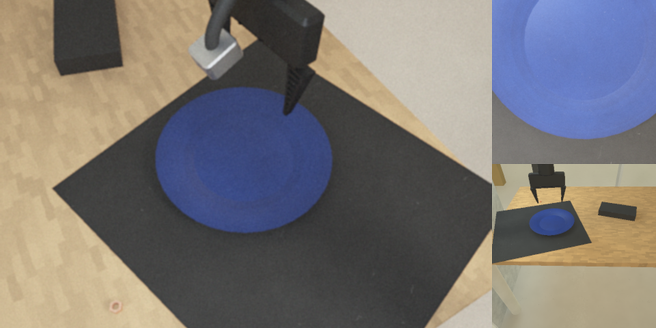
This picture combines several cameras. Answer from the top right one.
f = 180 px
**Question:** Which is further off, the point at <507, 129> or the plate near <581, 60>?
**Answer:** The point at <507, 129>.

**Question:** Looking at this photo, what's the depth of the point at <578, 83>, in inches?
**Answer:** About 9 inches.

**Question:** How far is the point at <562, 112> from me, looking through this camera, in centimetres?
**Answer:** About 23 centimetres.

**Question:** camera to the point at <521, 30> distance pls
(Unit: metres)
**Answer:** About 0.20 metres.

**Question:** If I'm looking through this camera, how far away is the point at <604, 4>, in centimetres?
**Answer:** About 19 centimetres.

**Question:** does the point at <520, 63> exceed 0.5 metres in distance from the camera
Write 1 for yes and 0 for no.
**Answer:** 0

